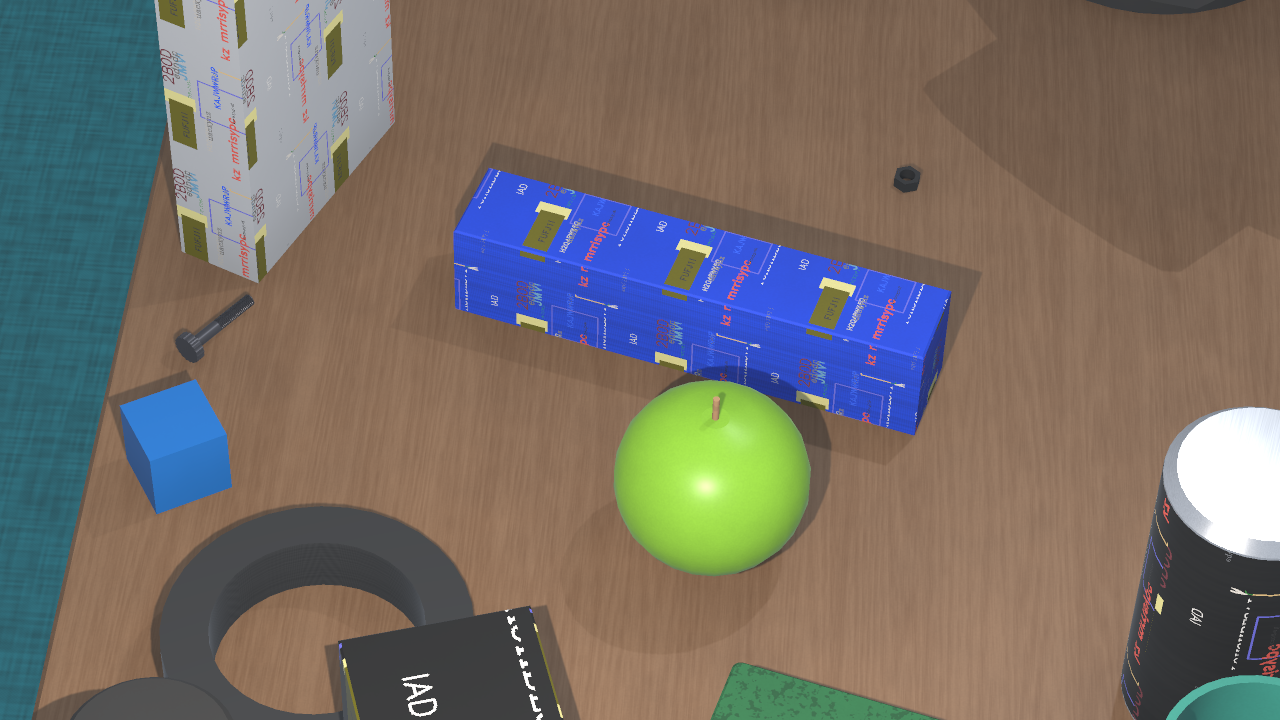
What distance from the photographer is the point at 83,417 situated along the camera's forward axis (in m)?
2.421

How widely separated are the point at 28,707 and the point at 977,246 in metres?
1.045

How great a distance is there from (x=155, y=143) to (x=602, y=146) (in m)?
1.229

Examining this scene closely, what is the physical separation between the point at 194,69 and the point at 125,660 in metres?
0.222

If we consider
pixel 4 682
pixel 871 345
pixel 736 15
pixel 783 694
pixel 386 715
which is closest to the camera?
pixel 386 715

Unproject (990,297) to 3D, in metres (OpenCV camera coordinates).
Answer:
(0.138, -0.025, 1.375)

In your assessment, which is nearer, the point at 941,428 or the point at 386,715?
the point at 386,715

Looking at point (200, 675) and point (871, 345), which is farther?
point (871, 345)

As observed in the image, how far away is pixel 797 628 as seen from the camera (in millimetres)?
1262

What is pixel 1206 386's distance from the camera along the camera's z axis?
1345mm

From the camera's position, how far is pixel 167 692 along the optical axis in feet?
3.659

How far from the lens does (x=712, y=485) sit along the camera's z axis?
4.039 ft

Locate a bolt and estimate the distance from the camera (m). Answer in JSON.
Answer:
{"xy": [195, 343], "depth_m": 1.335}

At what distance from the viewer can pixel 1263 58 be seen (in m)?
1.471

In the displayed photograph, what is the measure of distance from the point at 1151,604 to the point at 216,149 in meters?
0.395

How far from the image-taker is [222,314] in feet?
4.426

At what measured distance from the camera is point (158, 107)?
2.631 m

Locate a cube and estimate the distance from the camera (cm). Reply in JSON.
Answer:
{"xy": [176, 446], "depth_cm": 127.4}

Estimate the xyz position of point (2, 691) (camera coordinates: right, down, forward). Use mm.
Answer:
(-412, 214, 2262)
